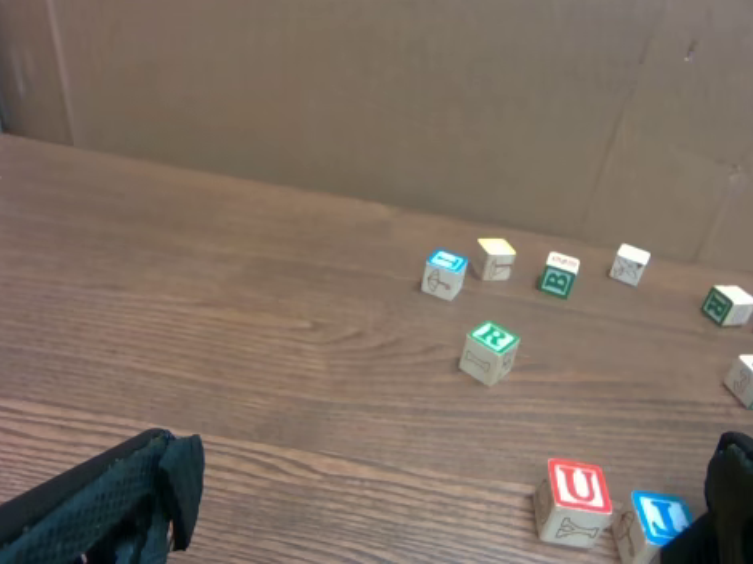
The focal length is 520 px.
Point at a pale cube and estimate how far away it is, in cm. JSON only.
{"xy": [572, 499], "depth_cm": 26.4}
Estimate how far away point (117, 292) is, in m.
0.390
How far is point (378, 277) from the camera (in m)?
0.472
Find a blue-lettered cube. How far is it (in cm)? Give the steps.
Position in the image: (444, 265)
Opposite edges: (438, 297), (449, 252)
Size in the image = √((449 − 438)² + (297 − 252)²) = 46 px
Real size ≈ 4.1 cm
Depth = focal length × real size / size in the image = 520 × 4.1 / 46 = 46.3 cm
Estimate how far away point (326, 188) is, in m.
0.634
